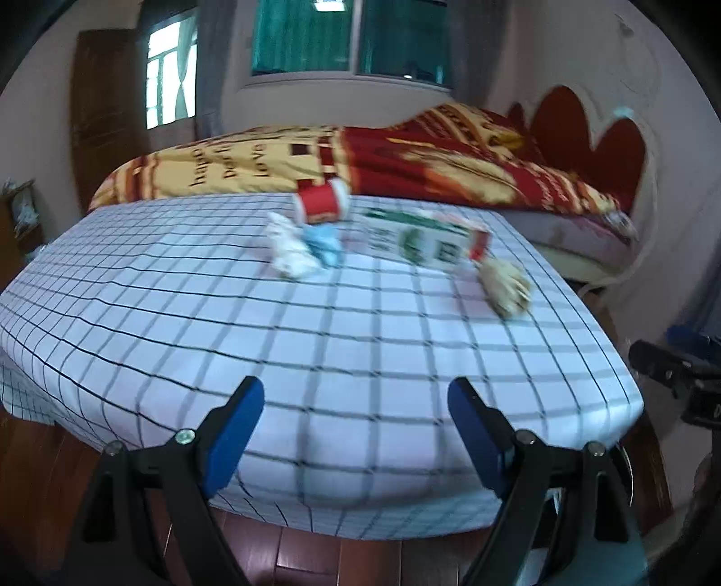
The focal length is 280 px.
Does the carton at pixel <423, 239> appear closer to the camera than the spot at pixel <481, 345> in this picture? No
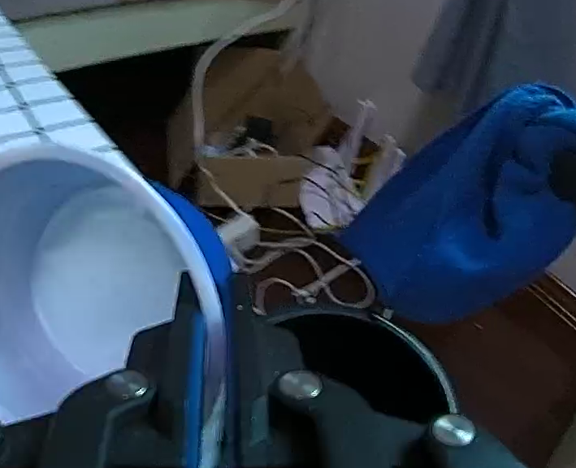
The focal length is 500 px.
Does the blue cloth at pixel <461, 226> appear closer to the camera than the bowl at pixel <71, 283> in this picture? No
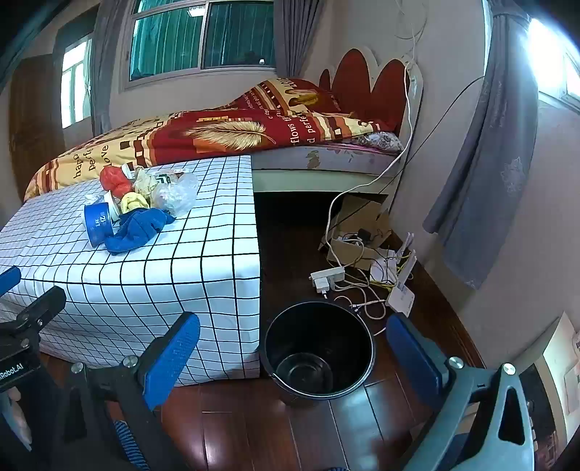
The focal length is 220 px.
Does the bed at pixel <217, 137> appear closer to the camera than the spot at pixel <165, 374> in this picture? No
